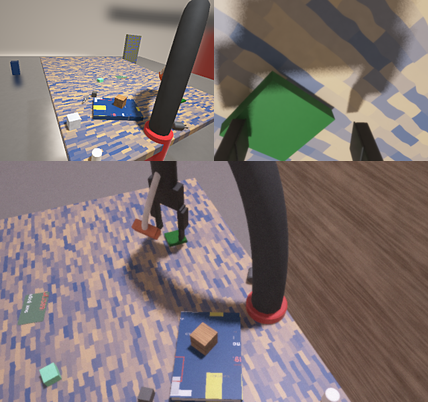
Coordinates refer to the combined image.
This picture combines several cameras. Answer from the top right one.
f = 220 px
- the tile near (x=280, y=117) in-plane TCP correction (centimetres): left 1.2 / up 0.7
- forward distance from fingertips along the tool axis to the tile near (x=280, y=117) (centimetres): 0.7
